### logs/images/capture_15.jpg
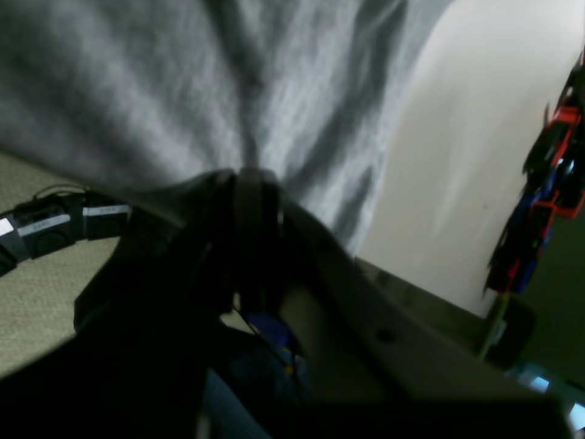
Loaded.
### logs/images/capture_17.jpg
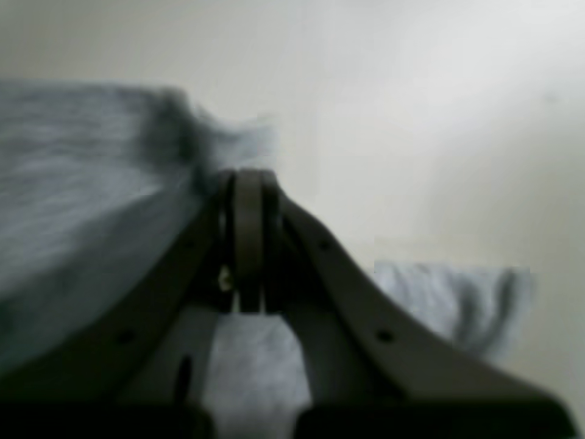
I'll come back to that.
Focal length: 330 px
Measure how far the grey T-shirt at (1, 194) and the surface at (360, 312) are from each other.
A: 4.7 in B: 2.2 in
A
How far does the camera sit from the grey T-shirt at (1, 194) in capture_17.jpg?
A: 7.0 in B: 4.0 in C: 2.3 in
B
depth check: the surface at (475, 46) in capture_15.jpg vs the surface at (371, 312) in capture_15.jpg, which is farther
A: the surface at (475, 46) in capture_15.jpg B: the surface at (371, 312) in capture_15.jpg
A
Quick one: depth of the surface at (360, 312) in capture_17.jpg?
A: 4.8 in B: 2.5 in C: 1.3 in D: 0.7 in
B
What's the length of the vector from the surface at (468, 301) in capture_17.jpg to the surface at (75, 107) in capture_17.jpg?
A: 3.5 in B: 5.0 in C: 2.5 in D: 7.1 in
D
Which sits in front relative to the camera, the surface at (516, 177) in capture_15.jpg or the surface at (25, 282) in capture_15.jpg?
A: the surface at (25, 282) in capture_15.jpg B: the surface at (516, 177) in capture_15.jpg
B
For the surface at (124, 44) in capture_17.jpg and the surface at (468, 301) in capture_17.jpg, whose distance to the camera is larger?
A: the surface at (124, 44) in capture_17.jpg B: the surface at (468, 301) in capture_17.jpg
B
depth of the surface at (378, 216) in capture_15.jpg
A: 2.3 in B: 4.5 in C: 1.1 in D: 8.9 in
D
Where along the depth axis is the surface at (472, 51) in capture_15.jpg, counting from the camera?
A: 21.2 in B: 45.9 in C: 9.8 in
C
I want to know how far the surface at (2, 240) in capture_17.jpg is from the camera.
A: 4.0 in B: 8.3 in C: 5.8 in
A
